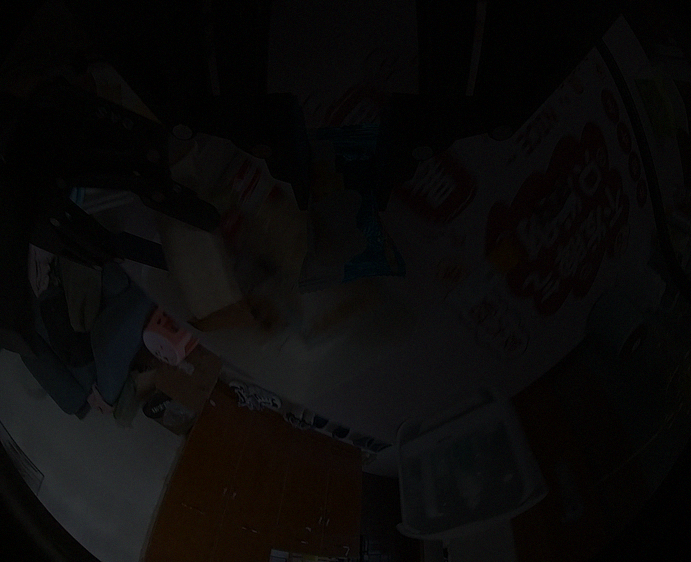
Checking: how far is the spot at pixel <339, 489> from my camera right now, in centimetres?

147.9 cm

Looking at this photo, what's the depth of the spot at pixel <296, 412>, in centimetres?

162.3 cm

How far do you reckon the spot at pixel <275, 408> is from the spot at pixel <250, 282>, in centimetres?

169.5 cm

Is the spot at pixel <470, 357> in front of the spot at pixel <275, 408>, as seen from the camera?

yep

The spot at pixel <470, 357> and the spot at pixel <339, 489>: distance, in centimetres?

182.9 cm

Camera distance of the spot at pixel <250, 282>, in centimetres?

34.4 cm

